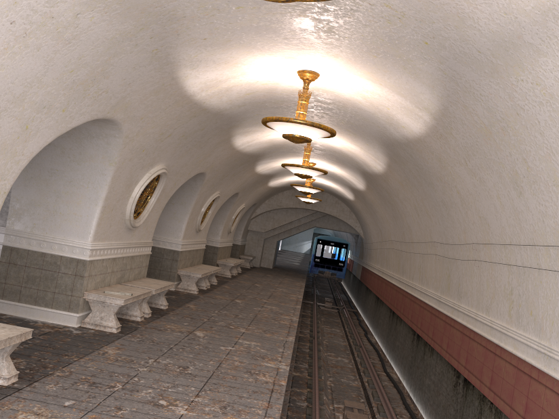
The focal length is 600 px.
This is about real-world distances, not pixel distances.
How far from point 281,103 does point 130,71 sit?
3.83 m

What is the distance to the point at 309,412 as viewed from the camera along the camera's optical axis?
31.9 ft

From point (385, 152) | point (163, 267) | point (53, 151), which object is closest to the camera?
point (53, 151)

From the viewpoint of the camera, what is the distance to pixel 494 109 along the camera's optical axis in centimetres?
557

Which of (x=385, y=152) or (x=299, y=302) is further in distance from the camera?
(x=299, y=302)

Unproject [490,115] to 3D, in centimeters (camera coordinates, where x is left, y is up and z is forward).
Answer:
(-203, 91, 576)

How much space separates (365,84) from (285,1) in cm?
463

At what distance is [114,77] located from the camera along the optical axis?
20.9ft

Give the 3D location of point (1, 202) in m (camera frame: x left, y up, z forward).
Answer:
(2.76, 0.07, 6.01)

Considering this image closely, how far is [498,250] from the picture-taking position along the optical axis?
7392mm

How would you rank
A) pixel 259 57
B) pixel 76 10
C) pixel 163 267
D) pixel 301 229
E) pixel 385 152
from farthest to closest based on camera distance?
pixel 301 229
pixel 163 267
pixel 385 152
pixel 259 57
pixel 76 10

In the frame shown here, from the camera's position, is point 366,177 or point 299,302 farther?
point 299,302

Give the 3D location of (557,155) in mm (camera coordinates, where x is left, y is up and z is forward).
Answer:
(-2296, 447, 4930)

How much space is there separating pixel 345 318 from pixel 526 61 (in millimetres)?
18996

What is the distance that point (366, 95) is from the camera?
820 cm

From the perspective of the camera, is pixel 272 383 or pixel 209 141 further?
pixel 209 141

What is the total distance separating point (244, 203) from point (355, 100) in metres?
13.8

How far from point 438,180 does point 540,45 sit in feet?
16.9

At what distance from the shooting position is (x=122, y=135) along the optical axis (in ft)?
26.1

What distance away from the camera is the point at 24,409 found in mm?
5132

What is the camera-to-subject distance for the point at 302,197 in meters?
22.1

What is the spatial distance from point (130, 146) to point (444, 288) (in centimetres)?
586

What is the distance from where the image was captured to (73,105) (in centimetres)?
625
